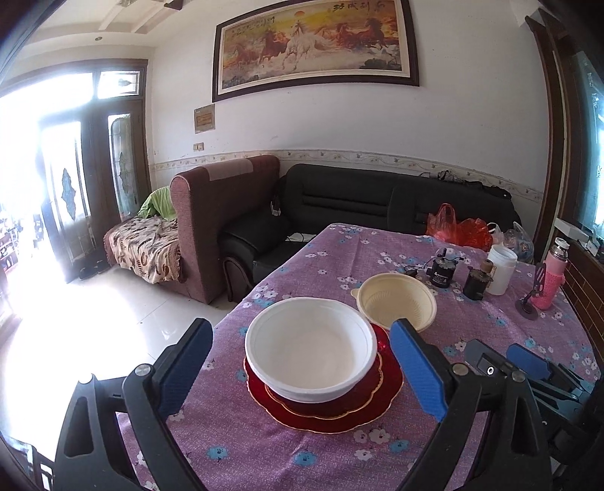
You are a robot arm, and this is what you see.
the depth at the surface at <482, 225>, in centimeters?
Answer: 99.4
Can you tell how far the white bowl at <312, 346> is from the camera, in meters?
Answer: 0.291
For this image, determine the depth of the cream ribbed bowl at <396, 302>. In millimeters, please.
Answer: 418
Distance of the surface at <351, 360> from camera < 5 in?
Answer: nope
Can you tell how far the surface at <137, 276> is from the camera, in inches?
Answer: 71.3
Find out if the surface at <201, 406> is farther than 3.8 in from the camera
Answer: yep
